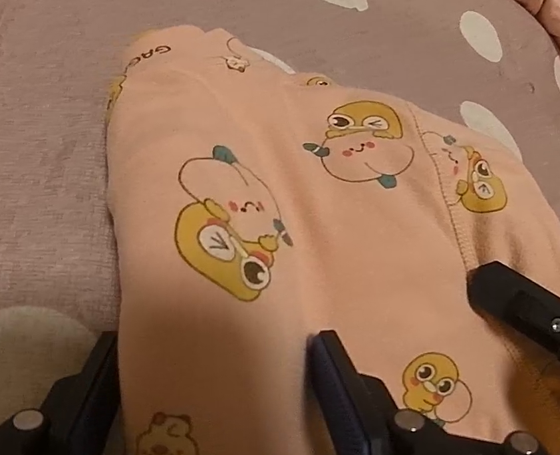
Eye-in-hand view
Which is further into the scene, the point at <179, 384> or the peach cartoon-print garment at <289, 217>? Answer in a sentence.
Given the point at <179, 384> and the peach cartoon-print garment at <289, 217>, the farther one from the lens is the peach cartoon-print garment at <289, 217>.
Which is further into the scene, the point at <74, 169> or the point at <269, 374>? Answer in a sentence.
Given the point at <74, 169> and the point at <269, 374>, the farther one from the lens is the point at <74, 169>.
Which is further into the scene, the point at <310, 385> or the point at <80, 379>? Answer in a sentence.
Given the point at <310, 385> and the point at <80, 379>, the farther one from the lens is the point at <310, 385>.
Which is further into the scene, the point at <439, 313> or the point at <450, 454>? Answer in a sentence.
Given the point at <439, 313> and the point at <450, 454>, the farther one from the lens is the point at <439, 313>.
